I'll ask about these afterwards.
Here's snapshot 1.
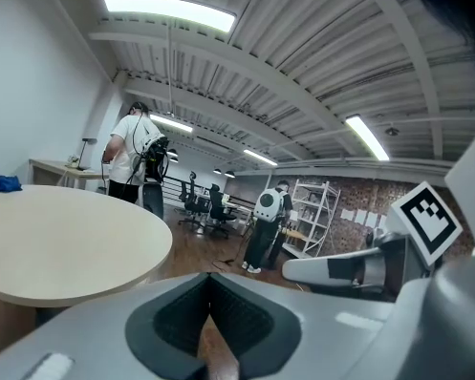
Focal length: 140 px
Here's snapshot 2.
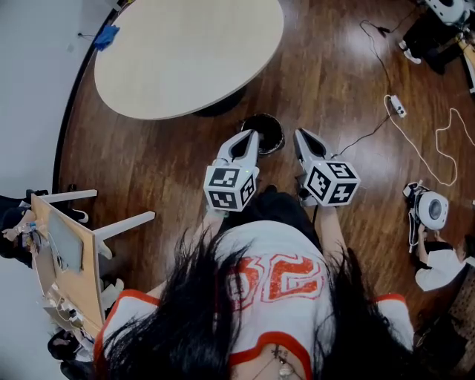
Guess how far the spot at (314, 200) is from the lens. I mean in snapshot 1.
about 3.40 meters
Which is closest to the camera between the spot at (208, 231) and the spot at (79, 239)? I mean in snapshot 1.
the spot at (79, 239)
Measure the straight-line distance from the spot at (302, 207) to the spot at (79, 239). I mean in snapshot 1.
about 3.87 meters
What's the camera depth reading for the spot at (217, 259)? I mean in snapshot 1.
about 1.92 meters
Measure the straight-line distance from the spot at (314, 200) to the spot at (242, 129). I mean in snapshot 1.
about 2.35 meters
